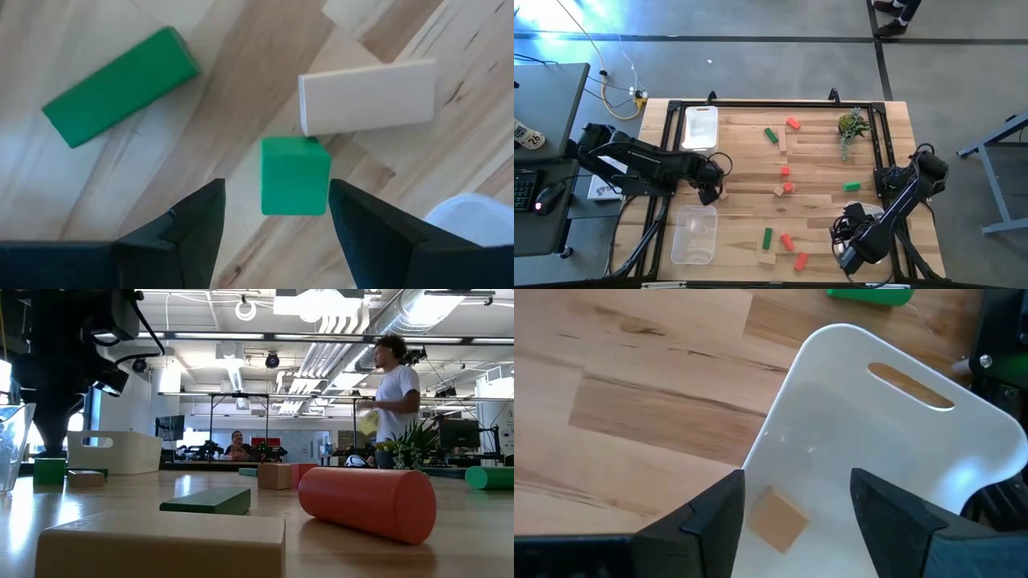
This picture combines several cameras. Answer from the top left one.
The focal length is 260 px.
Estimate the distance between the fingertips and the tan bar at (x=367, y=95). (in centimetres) 6.2 centimetres
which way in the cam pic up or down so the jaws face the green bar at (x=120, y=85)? up
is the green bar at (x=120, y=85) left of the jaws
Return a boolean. true
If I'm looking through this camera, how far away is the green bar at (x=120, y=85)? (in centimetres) 11.9 centimetres
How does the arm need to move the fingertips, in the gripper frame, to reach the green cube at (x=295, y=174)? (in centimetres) right 0.6 centimetres; up 0.5 centimetres; forward 0.7 centimetres
